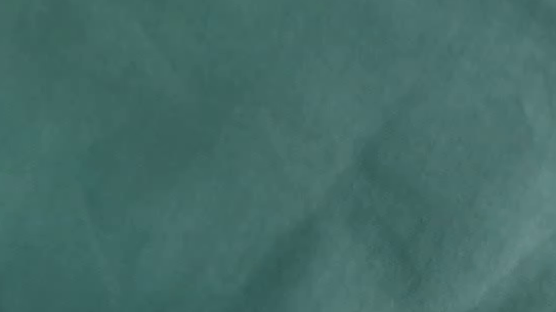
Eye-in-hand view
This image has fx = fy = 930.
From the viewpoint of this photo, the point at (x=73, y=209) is one hundred ninety-eight millimetres away.
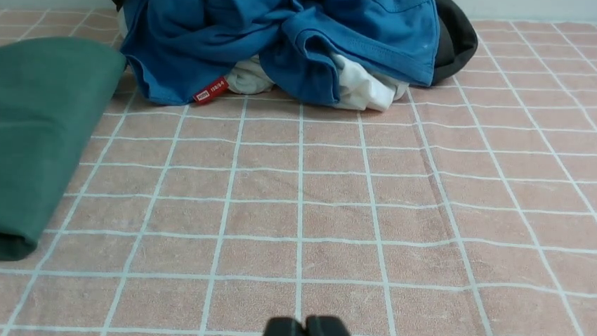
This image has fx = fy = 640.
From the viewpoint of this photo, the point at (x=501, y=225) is four hundred one millimetres away.
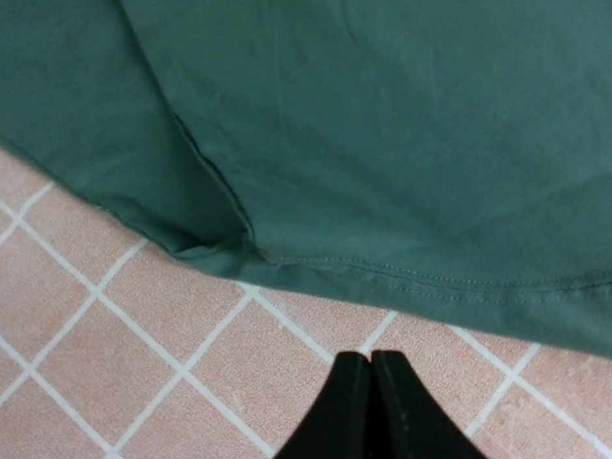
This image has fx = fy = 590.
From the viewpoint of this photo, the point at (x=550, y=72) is two hundred thirty-one millimetres away.
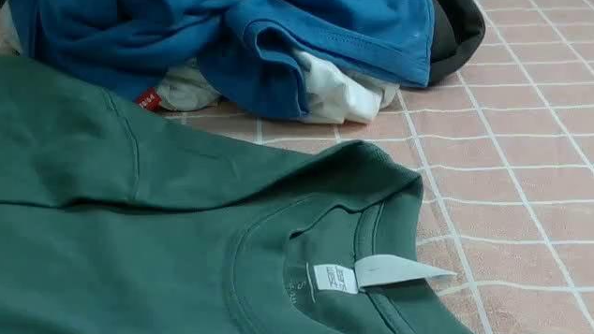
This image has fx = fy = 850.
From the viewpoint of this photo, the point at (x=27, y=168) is four hundred forty-four millimetres away.
